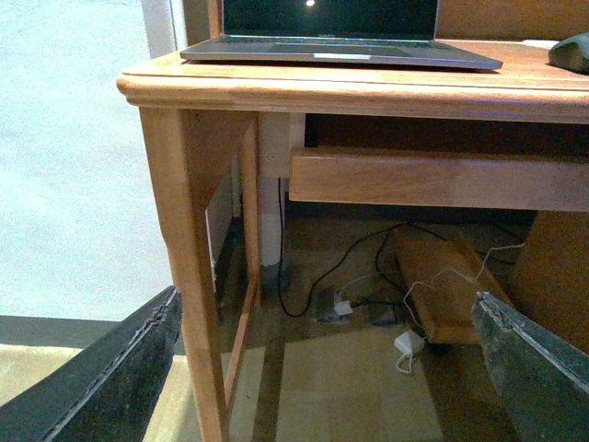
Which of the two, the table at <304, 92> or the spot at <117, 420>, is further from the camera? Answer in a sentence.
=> The table at <304, 92> is the farther one.
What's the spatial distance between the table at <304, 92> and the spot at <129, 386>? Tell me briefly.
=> Just about 25.5 centimetres.
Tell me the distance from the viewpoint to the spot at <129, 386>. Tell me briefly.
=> About 7.5 centimetres.
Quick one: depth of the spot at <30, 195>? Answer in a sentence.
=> I'd say 69.1 centimetres.
